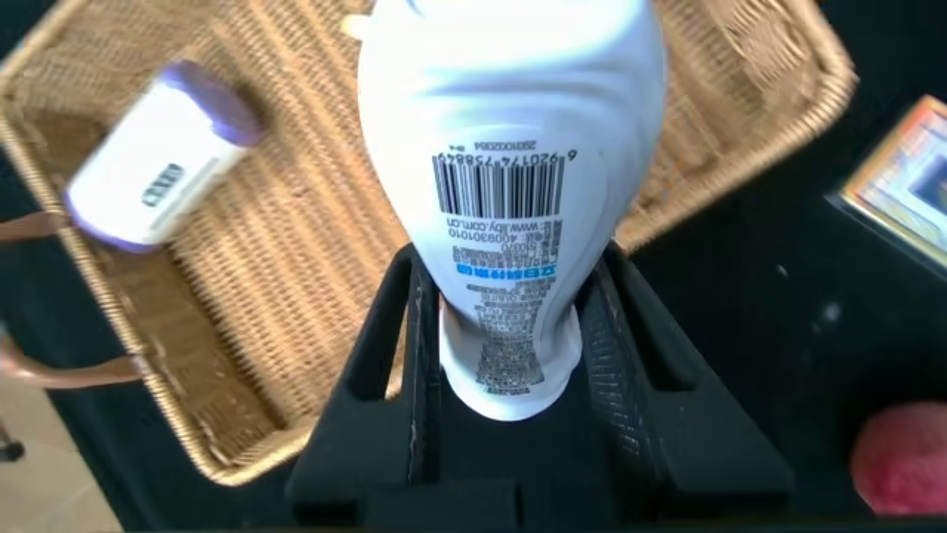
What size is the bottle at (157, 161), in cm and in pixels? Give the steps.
Real span: about 12.4 cm
Endpoints: (91, 233), (226, 88)
Apparent span = sqrt((226 - 91)^2 + (233 - 88)^2) = 198 px
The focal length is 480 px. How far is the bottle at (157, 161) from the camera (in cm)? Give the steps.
Distance = focal length * real span / apparent span = 480 * 12.4 / 198 = 30.1 cm
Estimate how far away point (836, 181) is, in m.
0.264
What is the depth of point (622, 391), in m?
0.084
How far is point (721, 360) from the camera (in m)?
0.282
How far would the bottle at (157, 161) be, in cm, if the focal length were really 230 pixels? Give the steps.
Distance = focal length * real span / apparent span = 230 * 12.4 / 198 = 14.4 cm
